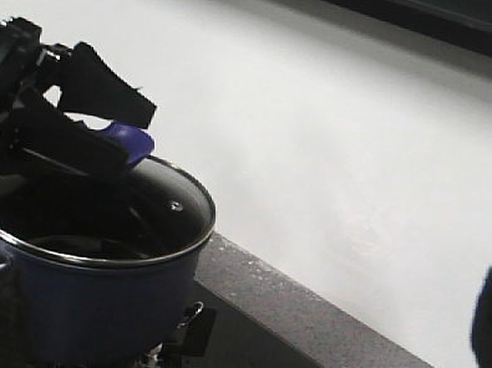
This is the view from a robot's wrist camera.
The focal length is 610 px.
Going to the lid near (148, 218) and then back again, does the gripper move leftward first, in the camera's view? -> yes
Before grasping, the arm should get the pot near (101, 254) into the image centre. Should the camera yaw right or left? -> left
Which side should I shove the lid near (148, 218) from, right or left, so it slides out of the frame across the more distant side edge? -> left
